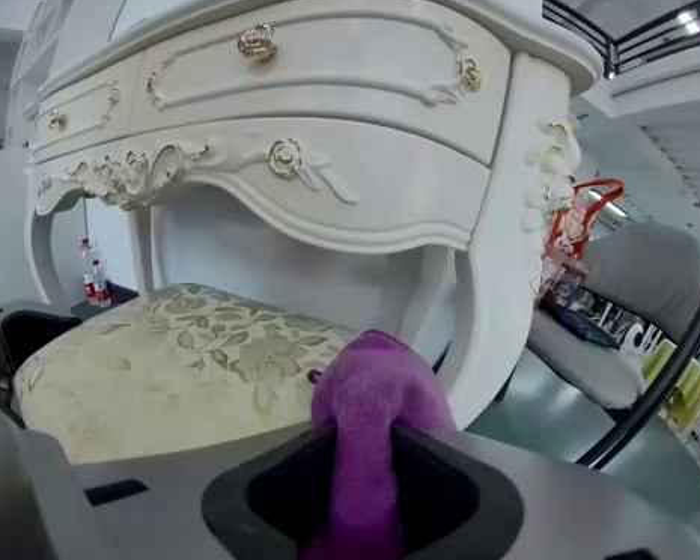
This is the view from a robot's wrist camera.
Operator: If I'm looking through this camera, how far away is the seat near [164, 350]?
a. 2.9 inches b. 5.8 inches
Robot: b. 5.8 inches
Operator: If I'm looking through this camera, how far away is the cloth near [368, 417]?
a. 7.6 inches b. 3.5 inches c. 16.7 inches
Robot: b. 3.5 inches
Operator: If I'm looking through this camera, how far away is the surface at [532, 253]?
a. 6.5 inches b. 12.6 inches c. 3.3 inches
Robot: a. 6.5 inches
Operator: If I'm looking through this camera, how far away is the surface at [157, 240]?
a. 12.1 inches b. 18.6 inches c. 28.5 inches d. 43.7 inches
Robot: c. 28.5 inches
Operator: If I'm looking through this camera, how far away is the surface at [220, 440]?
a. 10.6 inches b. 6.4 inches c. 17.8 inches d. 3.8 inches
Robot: d. 3.8 inches
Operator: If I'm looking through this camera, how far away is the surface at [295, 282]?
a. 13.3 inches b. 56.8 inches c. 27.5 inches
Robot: c. 27.5 inches
